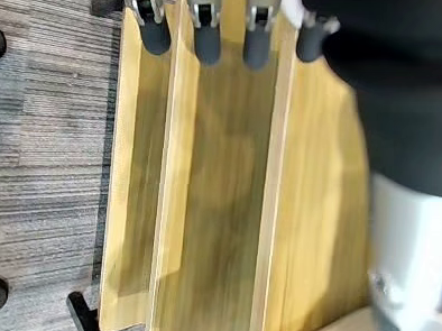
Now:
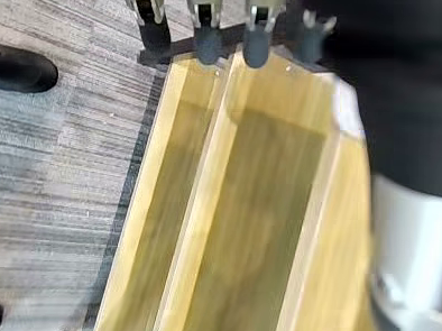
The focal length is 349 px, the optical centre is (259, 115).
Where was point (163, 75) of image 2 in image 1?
[120, 25]
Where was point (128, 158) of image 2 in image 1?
[103, 117]
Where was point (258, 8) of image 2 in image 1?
on the gripper
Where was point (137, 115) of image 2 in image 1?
[102, 71]
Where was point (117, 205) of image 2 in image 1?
[101, 166]
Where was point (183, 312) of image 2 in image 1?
[179, 247]
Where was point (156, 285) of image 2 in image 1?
[154, 233]
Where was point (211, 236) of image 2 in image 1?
[193, 171]
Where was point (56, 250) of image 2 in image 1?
[48, 218]
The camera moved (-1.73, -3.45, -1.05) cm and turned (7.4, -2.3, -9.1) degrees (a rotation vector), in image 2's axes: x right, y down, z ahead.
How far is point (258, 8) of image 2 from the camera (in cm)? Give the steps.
In image 1: it moves with the camera, so can't triangulate
Depth ≈ 12.8 cm
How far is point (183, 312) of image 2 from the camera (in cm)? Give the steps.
In image 1: (179, 247)
Lens distortion: small
With the camera's turn undone = (179, 247) rotated by (-7.4, 2.3, 9.1) degrees = (165, 285)
Disparity in y = 285 − 312 = -27 px
Pixels from centre = 285 − 115 = 170 px
Depth = (focal length × move down − pixels from centre × move ahead) / disparity = (349 × (-3.45) − 170 × (-1.05)) / (-27) = (-1204.05 − (-178.5)) / (-27) = -1025.55 / (-27) = 38.0 cm
